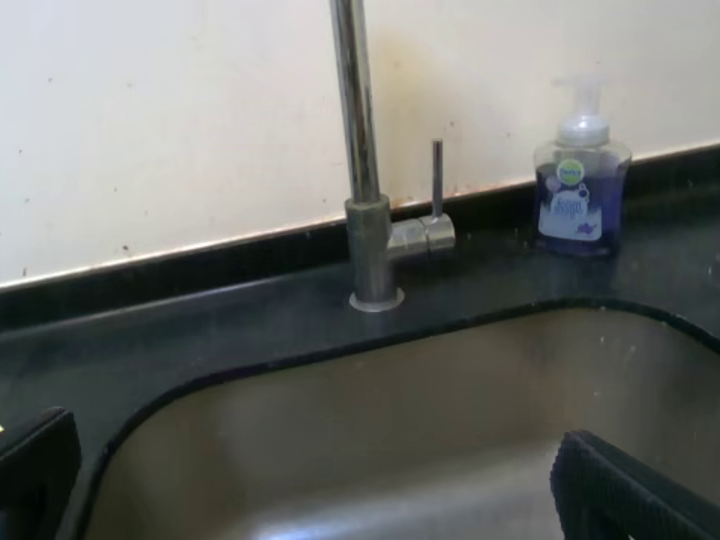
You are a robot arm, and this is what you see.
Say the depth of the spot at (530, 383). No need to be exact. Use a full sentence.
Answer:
From the viewpoint of this photo, the spot at (530, 383) is 32 centimeters away.
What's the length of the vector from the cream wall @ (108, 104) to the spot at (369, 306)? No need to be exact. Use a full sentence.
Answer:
Measured point to point, the cream wall @ (108, 104) and the spot at (369, 306) are 22 centimeters apart.
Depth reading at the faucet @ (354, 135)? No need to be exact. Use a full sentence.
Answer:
The faucet @ (354, 135) sits 30 centimeters from the camera.
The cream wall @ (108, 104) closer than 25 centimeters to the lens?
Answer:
no
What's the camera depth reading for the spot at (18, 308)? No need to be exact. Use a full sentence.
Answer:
The picture puts the spot at (18, 308) at a depth of 34 centimeters.
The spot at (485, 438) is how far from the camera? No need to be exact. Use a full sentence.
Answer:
The picture puts the spot at (485, 438) at a depth of 32 centimeters.
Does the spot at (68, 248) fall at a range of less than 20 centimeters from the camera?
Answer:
no
